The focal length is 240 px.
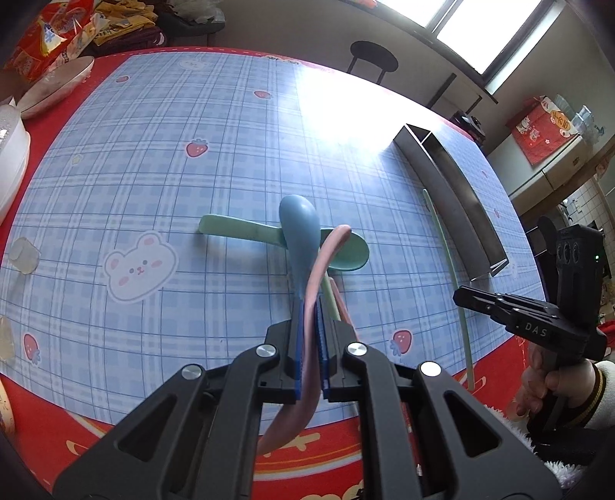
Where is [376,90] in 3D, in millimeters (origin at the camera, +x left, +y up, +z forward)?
(-173, 393, 481)

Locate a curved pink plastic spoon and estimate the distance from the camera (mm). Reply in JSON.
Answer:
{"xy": [325, 258], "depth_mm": 136}

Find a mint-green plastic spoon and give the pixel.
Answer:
[346, 252]

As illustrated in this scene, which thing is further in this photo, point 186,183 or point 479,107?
point 479,107

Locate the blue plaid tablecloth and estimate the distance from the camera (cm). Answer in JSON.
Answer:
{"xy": [154, 185], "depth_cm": 18.9}

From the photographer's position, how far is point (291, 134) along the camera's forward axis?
0.931 ft

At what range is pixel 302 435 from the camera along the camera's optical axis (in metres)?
0.143

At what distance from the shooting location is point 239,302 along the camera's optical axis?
0.176 meters

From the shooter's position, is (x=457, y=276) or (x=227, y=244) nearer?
(x=227, y=244)

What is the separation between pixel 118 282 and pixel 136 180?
10.4 centimetres

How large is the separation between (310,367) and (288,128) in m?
0.285

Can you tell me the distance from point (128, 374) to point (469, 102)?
2073 mm

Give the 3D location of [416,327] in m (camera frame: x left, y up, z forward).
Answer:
(-0.114, -0.085, 0.220)

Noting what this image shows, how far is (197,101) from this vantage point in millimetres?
259

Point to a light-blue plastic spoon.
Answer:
(300, 239)

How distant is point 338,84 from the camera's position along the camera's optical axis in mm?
420

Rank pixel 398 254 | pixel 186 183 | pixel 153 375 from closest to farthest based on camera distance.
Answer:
1. pixel 153 375
2. pixel 186 183
3. pixel 398 254

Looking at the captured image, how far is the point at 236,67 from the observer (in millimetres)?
334

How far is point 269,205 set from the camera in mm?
224

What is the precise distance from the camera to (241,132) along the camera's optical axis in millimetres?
257

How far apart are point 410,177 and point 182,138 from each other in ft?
1.067
